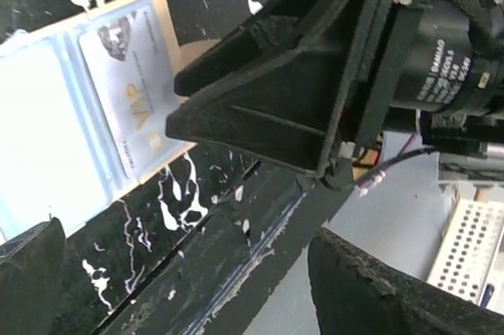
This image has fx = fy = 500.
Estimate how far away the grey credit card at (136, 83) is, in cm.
29.7
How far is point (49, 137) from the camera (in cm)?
24.6
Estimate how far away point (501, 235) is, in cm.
85.1
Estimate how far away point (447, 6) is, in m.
0.216
